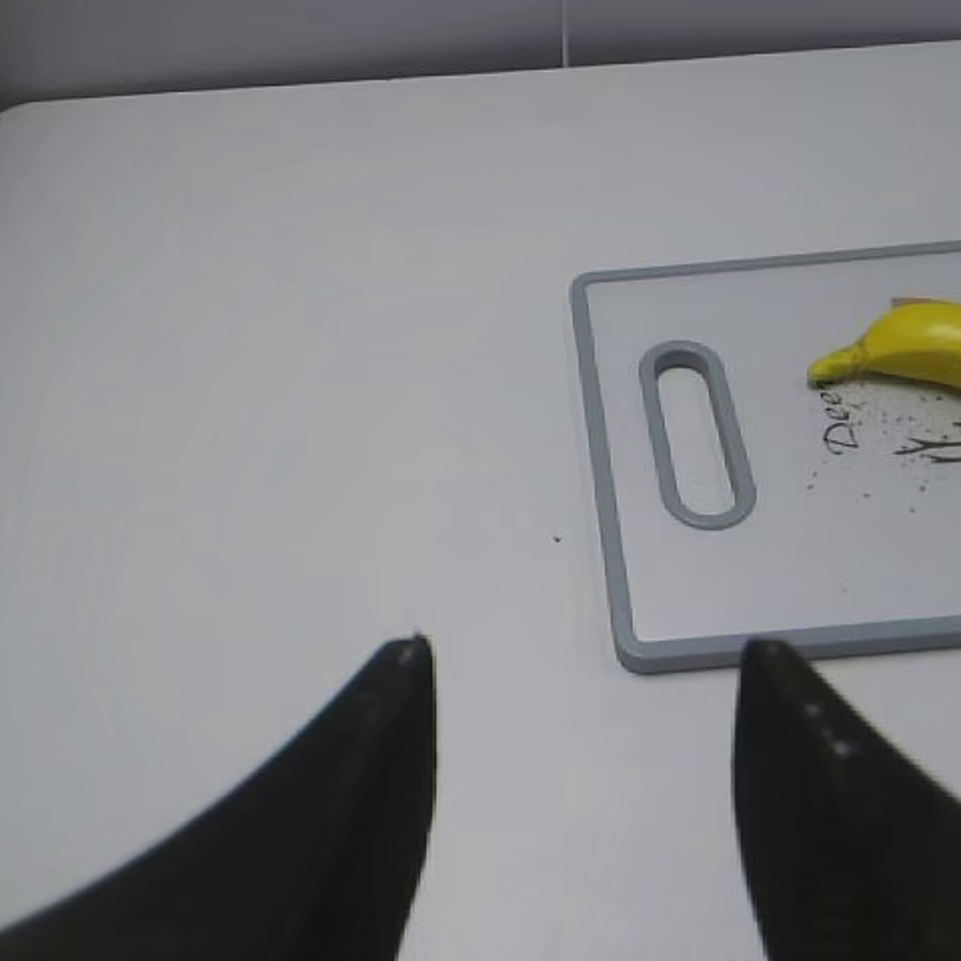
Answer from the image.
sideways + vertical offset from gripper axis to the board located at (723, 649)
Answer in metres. Go 0.055 m right and 0.127 m down.
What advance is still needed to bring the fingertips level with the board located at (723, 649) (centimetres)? Roughly 22.0 cm ahead of the tips.
